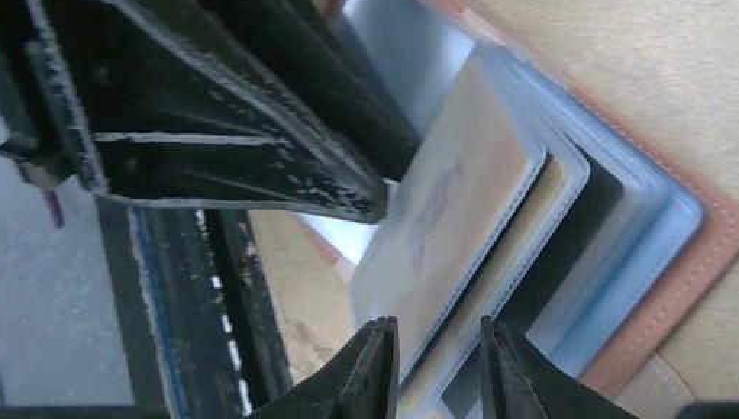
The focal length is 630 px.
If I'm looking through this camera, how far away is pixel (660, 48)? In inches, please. 5.7 inches
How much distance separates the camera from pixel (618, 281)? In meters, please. 0.149 meters
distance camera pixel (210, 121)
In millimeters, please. 176 millimeters
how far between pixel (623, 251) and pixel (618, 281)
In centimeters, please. 0.9 centimeters
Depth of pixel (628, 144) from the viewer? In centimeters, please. 14.9 centimeters
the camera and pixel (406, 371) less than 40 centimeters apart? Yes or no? yes
